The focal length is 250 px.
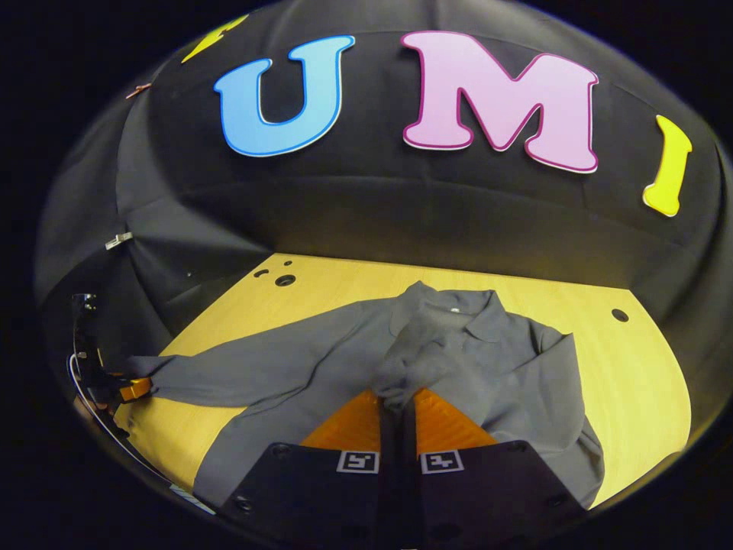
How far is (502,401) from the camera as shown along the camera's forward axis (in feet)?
0.79

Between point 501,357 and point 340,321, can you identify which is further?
point 340,321

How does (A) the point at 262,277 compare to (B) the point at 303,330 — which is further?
(A) the point at 262,277

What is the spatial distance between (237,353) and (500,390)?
1.331 ft

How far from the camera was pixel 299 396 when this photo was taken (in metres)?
0.29

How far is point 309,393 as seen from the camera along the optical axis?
29.5 centimetres

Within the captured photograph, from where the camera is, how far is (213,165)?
0.45 m

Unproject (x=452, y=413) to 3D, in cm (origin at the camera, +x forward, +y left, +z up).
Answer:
(9.6, -4.0, -7.7)

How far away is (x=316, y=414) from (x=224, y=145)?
23.75 inches

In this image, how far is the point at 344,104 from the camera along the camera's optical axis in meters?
0.32

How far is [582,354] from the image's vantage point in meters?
0.28

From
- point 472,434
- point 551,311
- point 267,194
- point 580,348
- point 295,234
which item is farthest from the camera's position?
point 295,234

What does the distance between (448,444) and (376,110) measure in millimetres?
469

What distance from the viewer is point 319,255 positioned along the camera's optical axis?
0.65 meters

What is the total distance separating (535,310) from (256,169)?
685 millimetres

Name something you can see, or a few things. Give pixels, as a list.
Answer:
- garment [436,359]

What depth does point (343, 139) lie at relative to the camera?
376 mm

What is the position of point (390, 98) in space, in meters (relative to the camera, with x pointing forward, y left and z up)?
(0.304, -0.029, 0.335)
